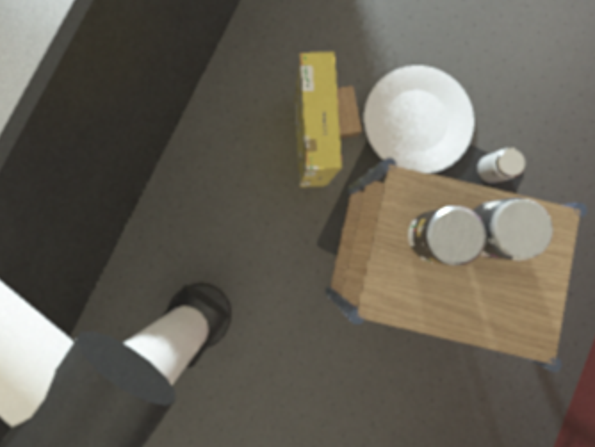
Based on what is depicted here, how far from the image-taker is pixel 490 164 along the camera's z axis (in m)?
1.135

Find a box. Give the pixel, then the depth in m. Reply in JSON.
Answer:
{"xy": [317, 120], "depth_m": 0.908}

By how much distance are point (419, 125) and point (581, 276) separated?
1.585 feet

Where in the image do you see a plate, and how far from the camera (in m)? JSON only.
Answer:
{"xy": [419, 118], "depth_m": 1.207}

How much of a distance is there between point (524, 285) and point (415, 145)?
488mm

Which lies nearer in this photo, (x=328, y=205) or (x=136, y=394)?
(x=136, y=394)

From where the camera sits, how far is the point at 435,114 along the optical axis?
1209 mm

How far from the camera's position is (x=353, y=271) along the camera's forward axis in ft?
3.246

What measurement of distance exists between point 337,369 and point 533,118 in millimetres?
708

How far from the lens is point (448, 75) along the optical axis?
119.7cm

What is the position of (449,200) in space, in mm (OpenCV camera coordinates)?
(224, -35, 800)

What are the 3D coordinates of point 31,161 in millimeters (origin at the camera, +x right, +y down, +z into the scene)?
(-325, -76, 656)

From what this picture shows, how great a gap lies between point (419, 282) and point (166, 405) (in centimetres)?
43.8

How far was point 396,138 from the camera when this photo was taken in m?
1.204

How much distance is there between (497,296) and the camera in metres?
0.798

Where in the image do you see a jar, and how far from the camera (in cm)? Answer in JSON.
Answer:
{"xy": [513, 228], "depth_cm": 69.4}

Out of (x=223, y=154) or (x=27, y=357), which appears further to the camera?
(x=223, y=154)

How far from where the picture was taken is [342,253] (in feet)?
3.898

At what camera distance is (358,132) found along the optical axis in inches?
45.92
